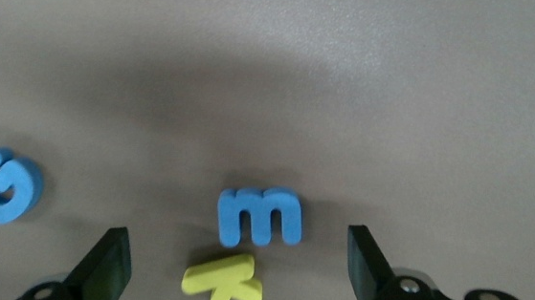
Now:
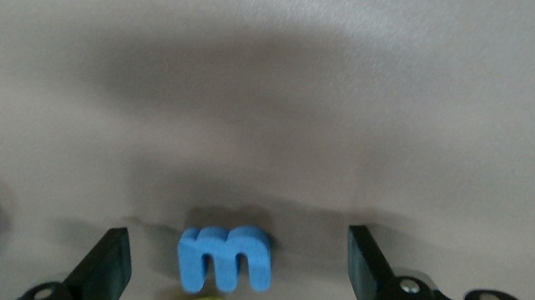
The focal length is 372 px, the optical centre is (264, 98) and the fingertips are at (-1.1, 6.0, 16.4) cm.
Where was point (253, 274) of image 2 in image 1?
[285, 229]
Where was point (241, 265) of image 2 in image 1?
[275, 220]
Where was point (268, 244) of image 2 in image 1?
[300, 201]
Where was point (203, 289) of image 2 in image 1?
[239, 244]
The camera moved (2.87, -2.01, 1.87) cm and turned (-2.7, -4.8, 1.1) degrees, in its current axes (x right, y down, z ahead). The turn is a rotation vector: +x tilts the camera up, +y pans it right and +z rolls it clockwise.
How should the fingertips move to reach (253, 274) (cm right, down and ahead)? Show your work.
Same point in image 1: (285, 229)
Lens distortion: small
Corrected for the turn = (285, 229) rotated by (2.7, 4.8, -1.1) degrees = (318, 210)
Parallax in x = 318 − 253 = 65 px
Pixels from centre = 318 − 264 = 54 px
Depth = (focal length × move right − pixels from centre × move ahead) / parallax = (372 × 2.87 − 54 × 1.87) / 65 = (1067.64 − 100.98) / 65 = 966.66 / 65 = 14.9 cm
Right of the camera ≈ -0.4 cm
Down from the camera ≈ 7.2 cm
Offset = (right, down, depth) − fingertips = (-0.4, 7.2, 14.9) − (-1.1, 6.0, 16.4) = (0.7, 1.2, -1.5) cm
Between the fingers? maybe
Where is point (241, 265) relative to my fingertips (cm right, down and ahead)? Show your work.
Same point in image 1: (275, 220)
Lens distortion: small
Corrected for the turn = (275, 220) rotated by (2.7, 4.8, -1.1) degrees = (308, 201)
Parallax in x = 308 − 241 = 67 px
Pixels from centre = 308 − 264 = 44 px
Depth = (focal length × move right − pixels from centre × move ahead) / parallax = (372 × 2.87 − 44 × 1.87) / 67 = (1067.64 − 82.28) / 67 = 985.36 / 67 = 14.7 cm
Right of the camera = (x − centre x) × depth / focal length = (241 − 264) × 14.7 / 372 = -0.9 cm
Down from the camera = (y − centre y) × depth / focal length = (265 − 98) × 14.7 / 372 = 6.6 cm
Offset = (right, down, depth) − fingertips = (-0.9, 6.6, 14.7) − (-1.1, 6.0, 16.4) = (0.2, 0.6, -1.7) cm
Between the fingers? yes
